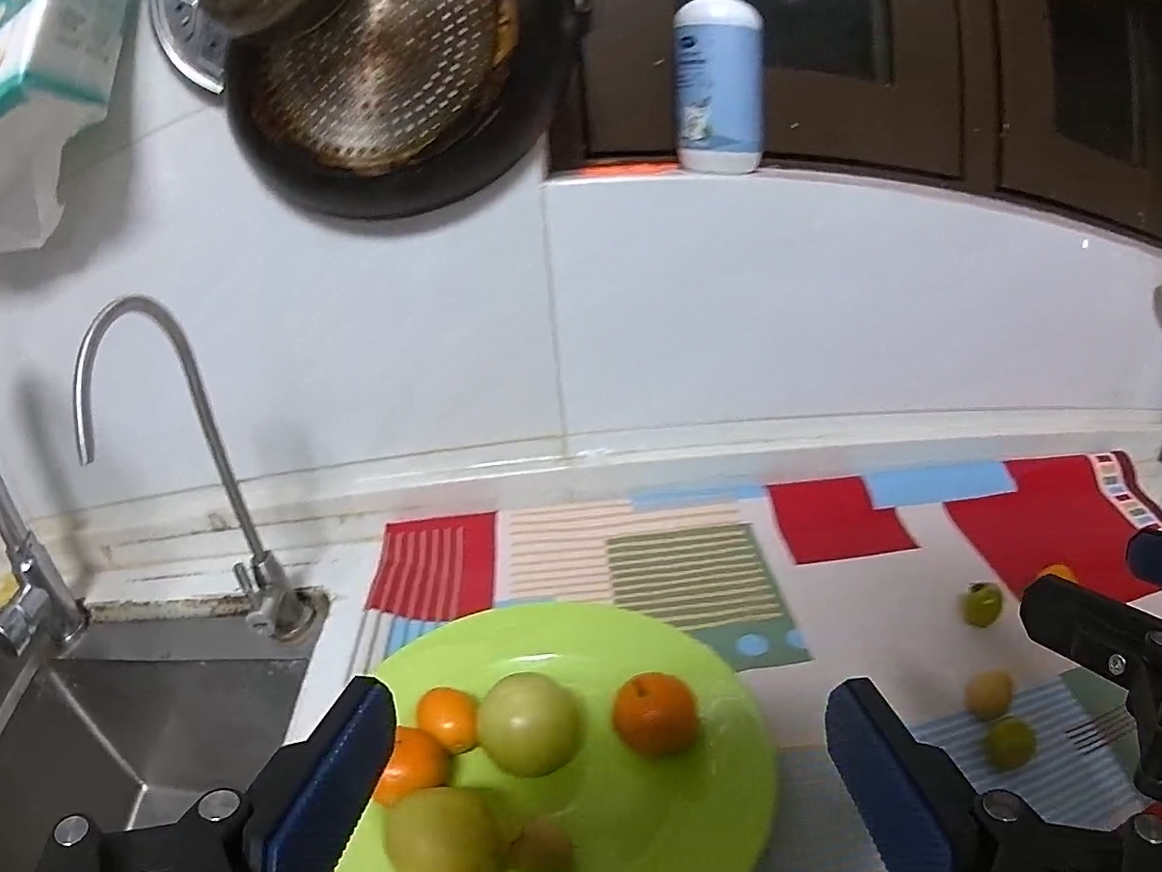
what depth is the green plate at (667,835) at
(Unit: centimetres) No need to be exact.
23

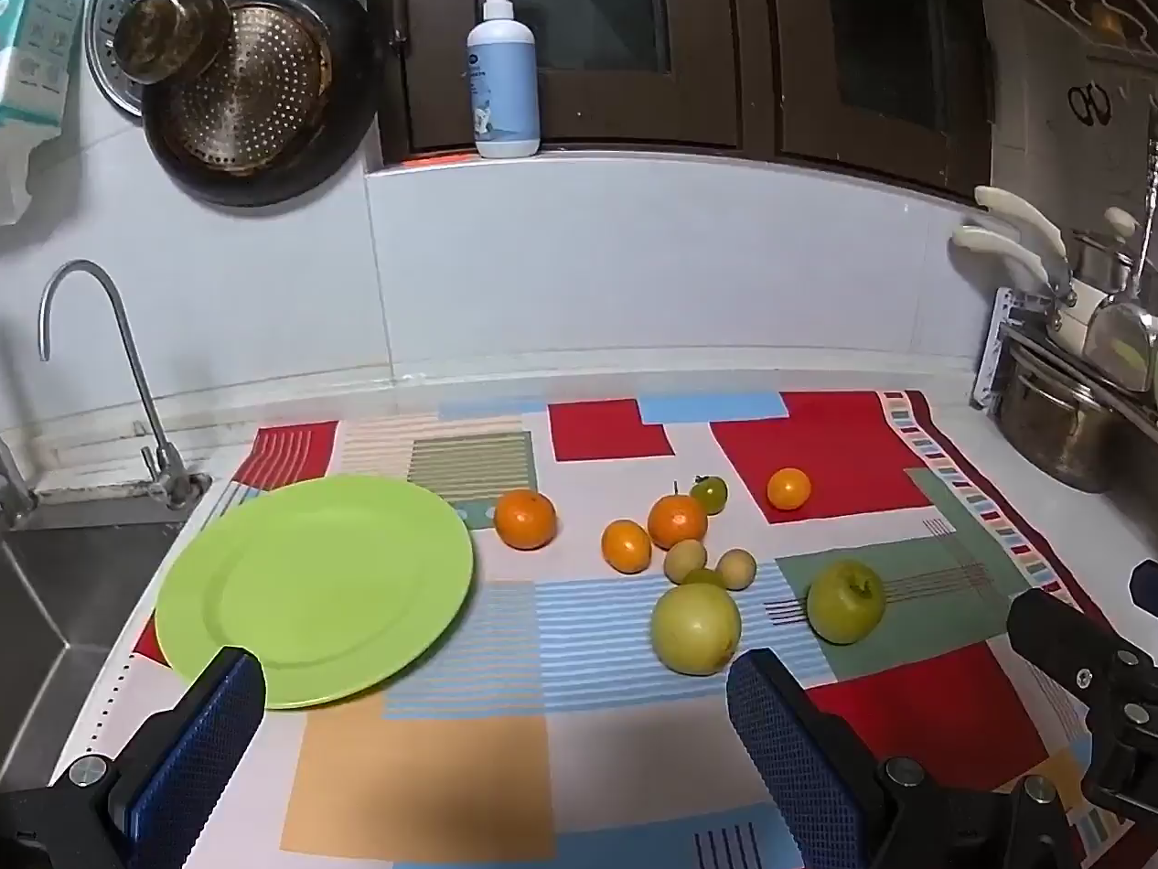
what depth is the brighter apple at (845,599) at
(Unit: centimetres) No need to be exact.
26

